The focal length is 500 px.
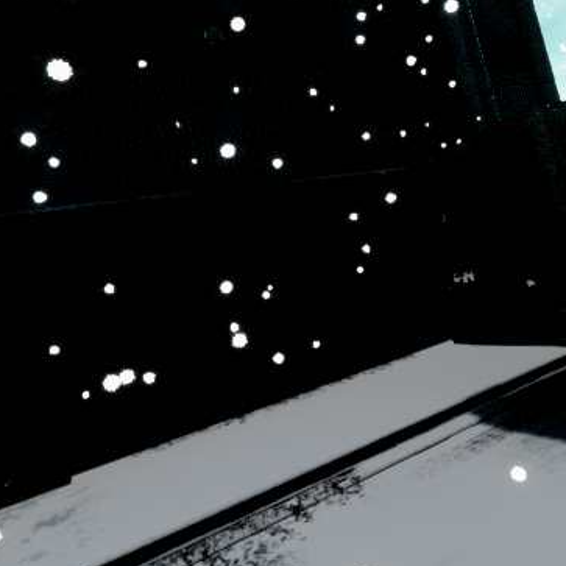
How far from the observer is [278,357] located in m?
9.25

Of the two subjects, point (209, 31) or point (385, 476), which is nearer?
point (385, 476)

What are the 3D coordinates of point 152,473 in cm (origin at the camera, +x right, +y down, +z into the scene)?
(-200, 298, 859)

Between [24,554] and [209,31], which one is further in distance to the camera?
[209,31]

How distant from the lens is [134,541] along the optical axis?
600cm

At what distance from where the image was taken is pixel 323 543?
5.35 m

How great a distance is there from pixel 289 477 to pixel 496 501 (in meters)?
2.59

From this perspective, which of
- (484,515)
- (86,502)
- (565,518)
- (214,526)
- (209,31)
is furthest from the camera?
(209,31)

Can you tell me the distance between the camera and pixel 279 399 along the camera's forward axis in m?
11.6

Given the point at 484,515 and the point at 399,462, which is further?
the point at 399,462

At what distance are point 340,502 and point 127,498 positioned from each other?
3295 millimetres

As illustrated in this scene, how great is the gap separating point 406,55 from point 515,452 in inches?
477

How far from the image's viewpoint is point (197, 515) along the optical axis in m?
6.22

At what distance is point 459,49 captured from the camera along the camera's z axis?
12759 mm

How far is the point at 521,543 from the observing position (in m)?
4.31

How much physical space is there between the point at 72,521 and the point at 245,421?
367cm

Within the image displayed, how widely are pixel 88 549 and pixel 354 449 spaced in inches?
131

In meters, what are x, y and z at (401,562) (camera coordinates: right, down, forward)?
(1.10, 2.48, 4.62)

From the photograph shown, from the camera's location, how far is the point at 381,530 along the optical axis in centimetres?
523

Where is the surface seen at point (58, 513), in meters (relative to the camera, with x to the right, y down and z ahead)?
(-3.11, 3.24, 7.91)

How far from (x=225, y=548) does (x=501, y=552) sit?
2992 mm

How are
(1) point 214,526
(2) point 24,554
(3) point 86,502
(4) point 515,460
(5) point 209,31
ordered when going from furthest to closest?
(5) point 209,31
(3) point 86,502
(2) point 24,554
(1) point 214,526
(4) point 515,460

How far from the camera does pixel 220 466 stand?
26.1ft
